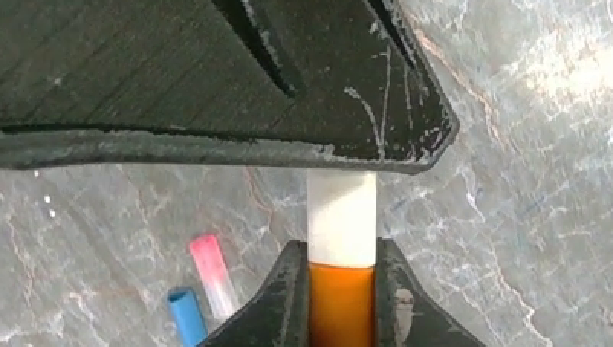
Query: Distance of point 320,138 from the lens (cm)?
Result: Point 320,138 sits about 10.0 centimetres away.
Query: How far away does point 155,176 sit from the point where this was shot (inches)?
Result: It's 12.1 inches away.
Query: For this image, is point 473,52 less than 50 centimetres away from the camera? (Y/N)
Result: Y
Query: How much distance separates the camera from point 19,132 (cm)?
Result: It's roughly 6.5 centimetres from the lens.
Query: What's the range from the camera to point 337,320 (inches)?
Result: Approximately 4.6 inches.
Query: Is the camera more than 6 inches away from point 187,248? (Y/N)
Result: Y
